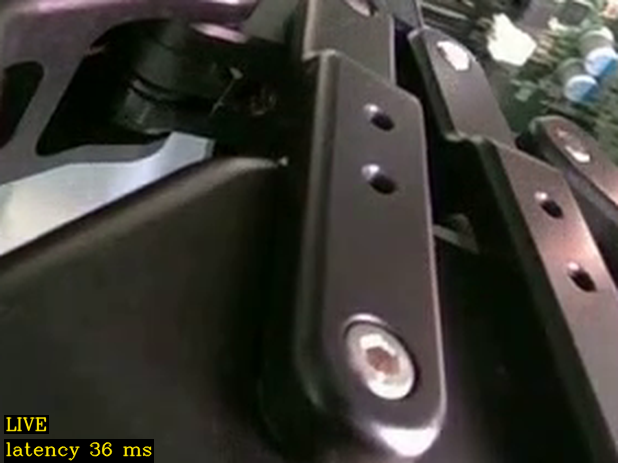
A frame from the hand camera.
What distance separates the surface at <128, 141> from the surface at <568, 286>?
About 5.9 cm.

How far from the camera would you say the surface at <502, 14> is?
Depth: 19.6 cm.

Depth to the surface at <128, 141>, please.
Looks like 11.5 cm.

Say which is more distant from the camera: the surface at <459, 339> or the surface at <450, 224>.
It would be the surface at <450, 224>.

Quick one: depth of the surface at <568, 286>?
The surface at <568, 286> sits about 9.4 cm away.

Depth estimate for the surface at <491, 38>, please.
Roughly 19.7 cm.

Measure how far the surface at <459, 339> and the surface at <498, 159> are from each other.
About 2.9 cm.

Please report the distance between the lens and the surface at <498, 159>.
Depth: 11.0 cm.

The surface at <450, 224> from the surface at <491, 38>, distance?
9.9 cm

